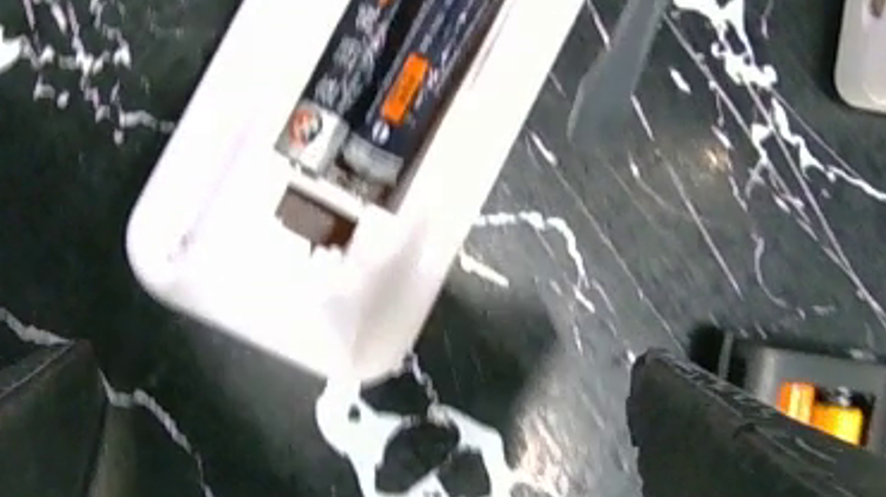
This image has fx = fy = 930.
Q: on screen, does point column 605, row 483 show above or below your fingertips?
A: Below
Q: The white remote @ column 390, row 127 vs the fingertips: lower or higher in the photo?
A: Higher
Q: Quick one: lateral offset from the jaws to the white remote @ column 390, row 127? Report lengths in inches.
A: Right: 0.2 inches
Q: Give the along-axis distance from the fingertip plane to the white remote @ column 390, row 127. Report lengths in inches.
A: 1.0 inches
